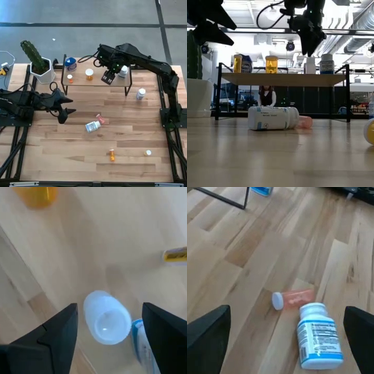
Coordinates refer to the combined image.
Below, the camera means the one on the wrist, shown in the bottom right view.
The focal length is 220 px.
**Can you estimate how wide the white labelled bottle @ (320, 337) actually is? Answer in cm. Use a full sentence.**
The real-world width of the white labelled bottle @ (320, 337) is close to 5.4 cm.

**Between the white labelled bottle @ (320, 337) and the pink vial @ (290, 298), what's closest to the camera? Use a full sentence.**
Of the white labelled bottle @ (320, 337) and the pink vial @ (290, 298), nearest the camera position is the white labelled bottle.

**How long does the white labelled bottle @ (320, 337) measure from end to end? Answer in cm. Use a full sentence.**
Measured end to end, the white labelled bottle @ (320, 337) is approximately 8.8 cm.

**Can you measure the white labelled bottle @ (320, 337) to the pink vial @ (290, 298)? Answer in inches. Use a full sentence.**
Measured point to point, the white labelled bottle @ (320, 337) and the pink vial @ (290, 298) are 3.2 in apart.

